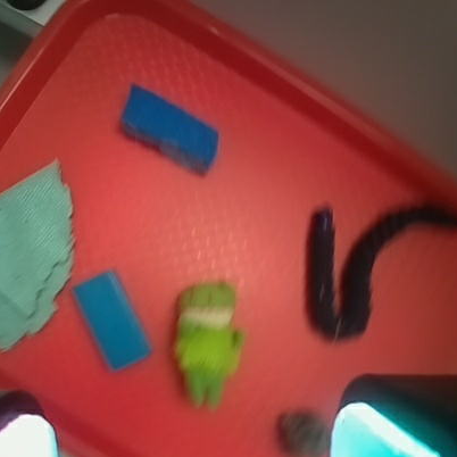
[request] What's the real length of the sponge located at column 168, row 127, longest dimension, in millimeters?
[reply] 78 millimeters
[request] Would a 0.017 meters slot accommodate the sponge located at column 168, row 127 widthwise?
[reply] no
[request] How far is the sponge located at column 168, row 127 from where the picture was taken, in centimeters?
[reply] 28.0 centimeters
